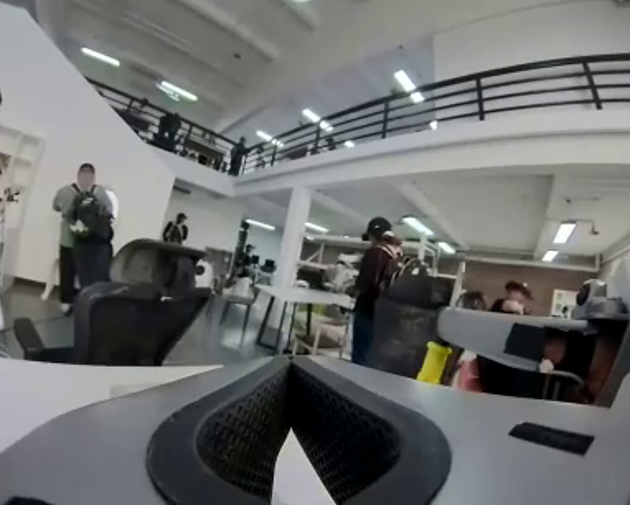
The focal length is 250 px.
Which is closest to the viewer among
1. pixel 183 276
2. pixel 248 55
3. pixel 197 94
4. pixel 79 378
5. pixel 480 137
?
pixel 79 378

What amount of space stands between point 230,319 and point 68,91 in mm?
4054

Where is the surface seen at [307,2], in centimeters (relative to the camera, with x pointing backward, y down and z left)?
(-373.3, -510.9, -1.2)

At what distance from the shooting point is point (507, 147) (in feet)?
6.993

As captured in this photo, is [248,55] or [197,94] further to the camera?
[197,94]

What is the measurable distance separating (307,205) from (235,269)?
2903 millimetres

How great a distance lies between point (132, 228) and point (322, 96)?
6.006m

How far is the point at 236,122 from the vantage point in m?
6.382

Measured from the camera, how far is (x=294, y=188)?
4041 millimetres

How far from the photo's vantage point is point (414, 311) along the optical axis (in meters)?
1.308

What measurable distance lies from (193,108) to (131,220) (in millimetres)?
6221

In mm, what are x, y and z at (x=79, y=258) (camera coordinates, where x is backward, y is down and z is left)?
(-1171, 62, 1464)

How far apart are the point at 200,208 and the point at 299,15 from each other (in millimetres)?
5060

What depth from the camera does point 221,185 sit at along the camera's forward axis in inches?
208.92

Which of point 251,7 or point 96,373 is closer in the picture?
point 96,373

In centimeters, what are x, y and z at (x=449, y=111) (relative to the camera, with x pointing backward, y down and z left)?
(-272.0, -173.2, -173.7)

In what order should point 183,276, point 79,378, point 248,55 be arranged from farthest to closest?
1. point 248,55
2. point 183,276
3. point 79,378

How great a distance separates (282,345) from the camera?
3.214 metres

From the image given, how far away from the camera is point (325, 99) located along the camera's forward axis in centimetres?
644.6

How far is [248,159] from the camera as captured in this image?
20.234 feet

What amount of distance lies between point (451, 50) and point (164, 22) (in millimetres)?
6170

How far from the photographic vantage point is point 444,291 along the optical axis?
1262mm

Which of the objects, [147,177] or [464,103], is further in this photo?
[147,177]
